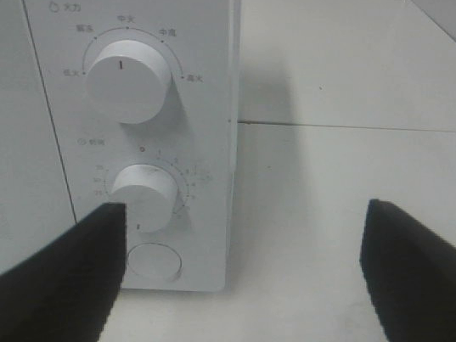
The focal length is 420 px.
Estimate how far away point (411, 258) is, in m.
0.092
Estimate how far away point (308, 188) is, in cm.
42.1
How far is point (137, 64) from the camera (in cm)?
19.1
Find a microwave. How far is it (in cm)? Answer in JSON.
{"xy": [105, 34], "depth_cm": 20.1}
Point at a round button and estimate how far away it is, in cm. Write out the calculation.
Pixel: (128, 78)
Endpoints: (110, 118), (147, 45)
Apparent size = √((147 - 110)² + (118 - 45)²) = 82 px
Real size ≈ 4.0 cm
Depth = focal length · real size / apparent size = 420 · 4.0 / 82 = 20.5 cm
